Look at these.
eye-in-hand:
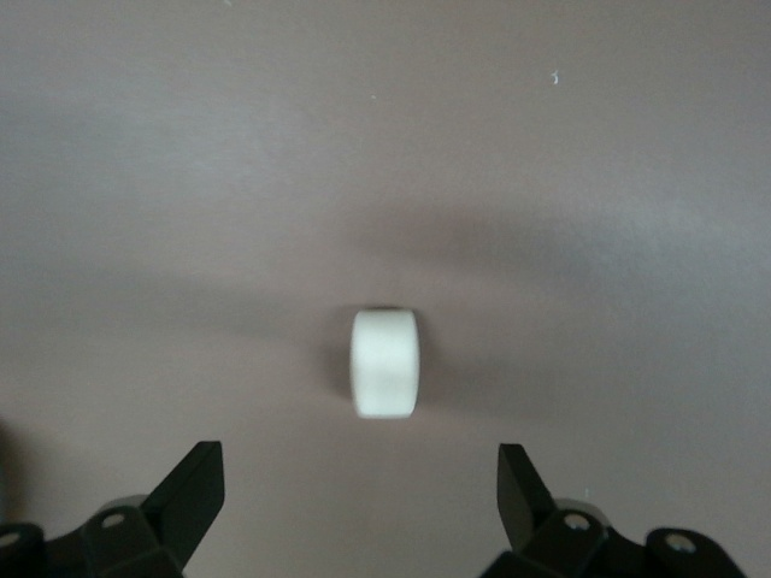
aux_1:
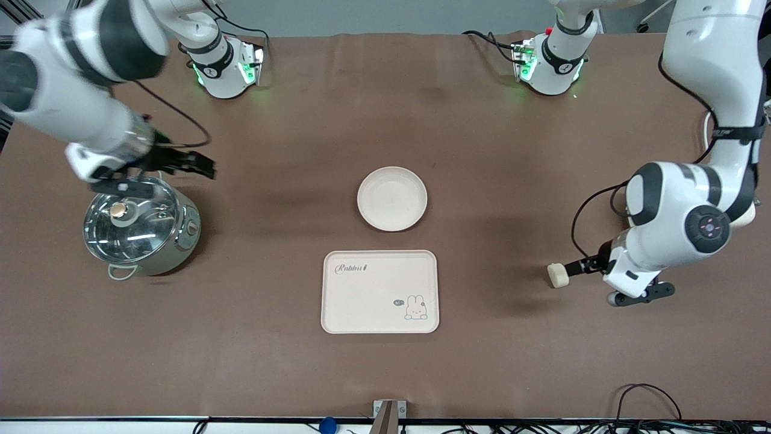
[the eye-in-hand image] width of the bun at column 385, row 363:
1.5 inches
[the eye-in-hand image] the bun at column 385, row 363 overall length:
2.4 inches
